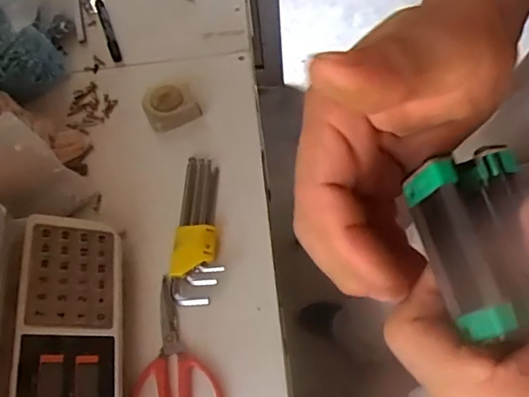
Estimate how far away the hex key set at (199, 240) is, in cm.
63.1
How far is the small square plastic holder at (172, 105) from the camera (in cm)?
71.1
